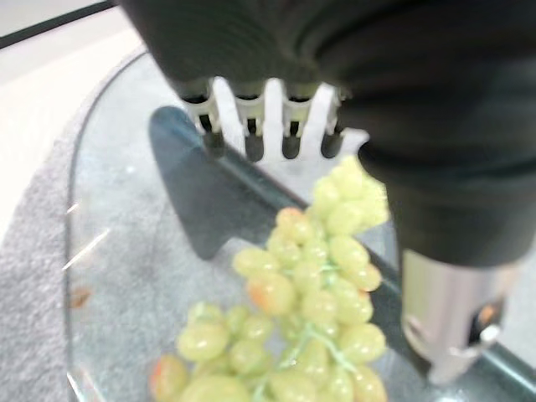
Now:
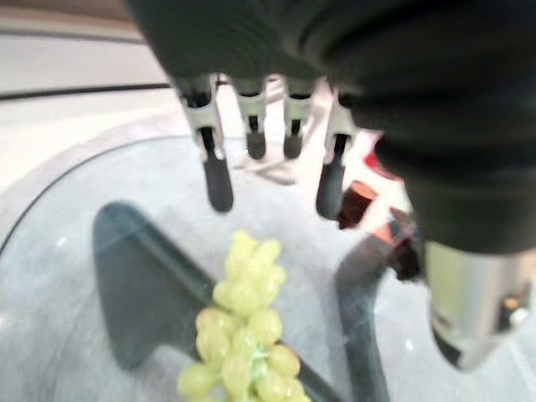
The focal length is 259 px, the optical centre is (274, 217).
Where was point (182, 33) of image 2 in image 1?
on the gripper
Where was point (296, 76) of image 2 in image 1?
on the gripper
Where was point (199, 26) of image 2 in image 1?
on the gripper
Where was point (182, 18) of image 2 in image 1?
on the gripper
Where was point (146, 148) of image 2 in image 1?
hidden
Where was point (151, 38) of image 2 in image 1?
on the gripper
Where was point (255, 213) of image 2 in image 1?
hidden
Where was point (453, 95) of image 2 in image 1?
on the gripper
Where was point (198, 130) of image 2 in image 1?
on the gripper
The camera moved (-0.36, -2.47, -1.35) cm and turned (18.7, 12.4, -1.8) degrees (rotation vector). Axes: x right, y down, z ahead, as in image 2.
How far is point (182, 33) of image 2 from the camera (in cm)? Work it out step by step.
Same point in image 1: it moves with the camera, so can't triangulate
Estimated depth ≈ 6.4 cm
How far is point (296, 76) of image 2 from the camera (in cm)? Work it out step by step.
Same point in image 1: it moves with the camera, so can't triangulate
Estimated depth ≈ 8.0 cm
